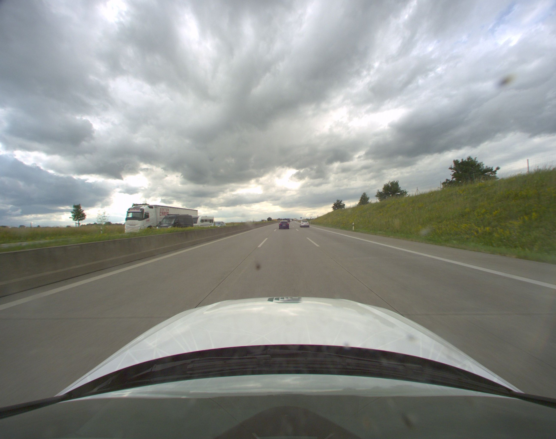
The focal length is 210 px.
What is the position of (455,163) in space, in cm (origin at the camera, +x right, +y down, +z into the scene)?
(2593, -815, 3114)

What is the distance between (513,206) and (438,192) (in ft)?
45.8

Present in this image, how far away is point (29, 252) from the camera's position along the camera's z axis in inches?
196

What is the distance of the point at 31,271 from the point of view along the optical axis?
4.95 m

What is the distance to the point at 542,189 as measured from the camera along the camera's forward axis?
14327 millimetres

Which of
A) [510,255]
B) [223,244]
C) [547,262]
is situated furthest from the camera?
[223,244]

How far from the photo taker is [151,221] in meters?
28.4

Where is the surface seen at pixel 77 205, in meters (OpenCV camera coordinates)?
(-37.33, -2.36, 38.09)

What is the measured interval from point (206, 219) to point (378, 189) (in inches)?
1731

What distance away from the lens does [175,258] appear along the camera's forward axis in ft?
28.0

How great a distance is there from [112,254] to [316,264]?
7135 mm

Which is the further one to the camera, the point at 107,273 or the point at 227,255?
the point at 227,255

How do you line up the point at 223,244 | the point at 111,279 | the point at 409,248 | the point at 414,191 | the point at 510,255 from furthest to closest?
the point at 414,191
the point at 223,244
the point at 409,248
the point at 510,255
the point at 111,279

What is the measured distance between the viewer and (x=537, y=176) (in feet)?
54.2

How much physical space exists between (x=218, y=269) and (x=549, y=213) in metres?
17.8

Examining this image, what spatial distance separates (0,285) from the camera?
14.4ft

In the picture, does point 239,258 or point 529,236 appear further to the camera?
point 529,236

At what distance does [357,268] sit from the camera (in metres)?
6.50

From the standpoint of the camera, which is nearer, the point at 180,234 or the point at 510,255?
the point at 510,255

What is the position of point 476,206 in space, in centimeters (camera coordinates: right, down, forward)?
(1647, -97, 1757)

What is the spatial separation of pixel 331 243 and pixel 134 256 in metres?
10.3

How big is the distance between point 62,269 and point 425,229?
2281 centimetres

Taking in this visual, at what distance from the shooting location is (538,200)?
45.2 ft
